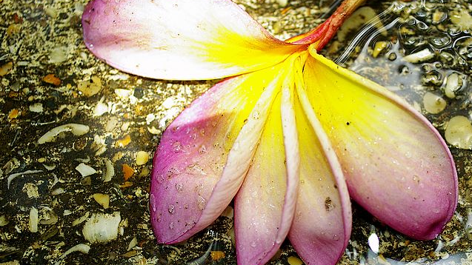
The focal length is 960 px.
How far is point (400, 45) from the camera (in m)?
0.177
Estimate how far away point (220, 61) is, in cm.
15.7
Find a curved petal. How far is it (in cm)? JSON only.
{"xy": [176, 32], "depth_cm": 15.9}
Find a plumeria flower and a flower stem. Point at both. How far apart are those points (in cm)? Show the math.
Plumeria flower: at (272, 127), depth: about 14.9 cm
Flower stem: at (344, 12), depth: about 16.7 cm
Difference across the image: about 2.4 cm
Depth difference = 16.7 - 14.9 = 1.8 cm
Total distance = sqrt(difference across the image^2 + depth difference^2) = sqrt(2.4^2 + 1.8^2) = 3.0 cm
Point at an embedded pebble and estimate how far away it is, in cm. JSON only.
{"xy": [63, 130], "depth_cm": 16.8}
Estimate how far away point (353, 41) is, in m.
0.178
